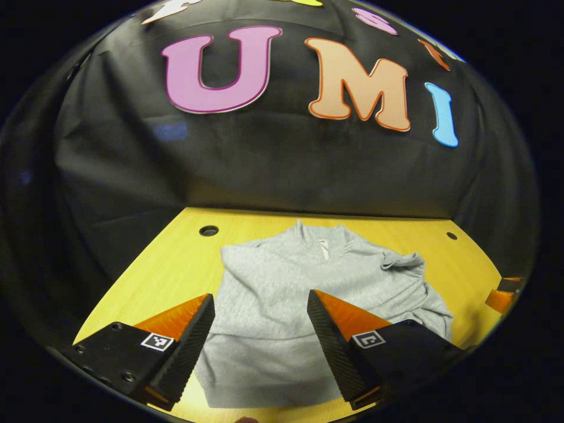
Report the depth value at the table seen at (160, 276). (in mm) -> Roughly 305 millimetres.
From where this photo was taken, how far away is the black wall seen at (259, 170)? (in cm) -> I'd estimate 50.9 centimetres.
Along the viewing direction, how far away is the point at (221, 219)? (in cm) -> Roughly 54.1 centimetres from the viewpoint.
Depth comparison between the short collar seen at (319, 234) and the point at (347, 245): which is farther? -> The short collar seen at (319, 234) is the farther one.
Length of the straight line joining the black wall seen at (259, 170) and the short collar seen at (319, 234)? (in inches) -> Approximately 9.9 inches.
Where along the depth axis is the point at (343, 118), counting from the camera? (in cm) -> 42.7 centimetres from the camera.
